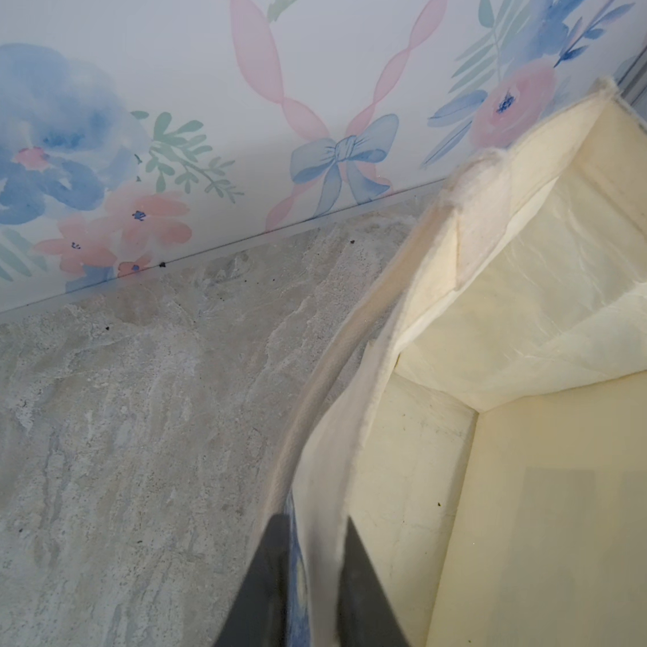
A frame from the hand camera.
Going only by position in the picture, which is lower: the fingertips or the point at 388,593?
The point at 388,593 is lower in the picture.
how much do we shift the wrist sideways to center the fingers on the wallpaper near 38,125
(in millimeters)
207 millimeters to the left, more or less.
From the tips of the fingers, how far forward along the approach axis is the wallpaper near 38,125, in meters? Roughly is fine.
It's 0.26 meters.
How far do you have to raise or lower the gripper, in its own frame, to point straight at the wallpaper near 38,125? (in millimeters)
It's 73 millimeters up in the gripper's frame.
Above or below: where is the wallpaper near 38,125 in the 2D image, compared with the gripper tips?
The wallpaper near 38,125 appears above the gripper tips in the 2D image.
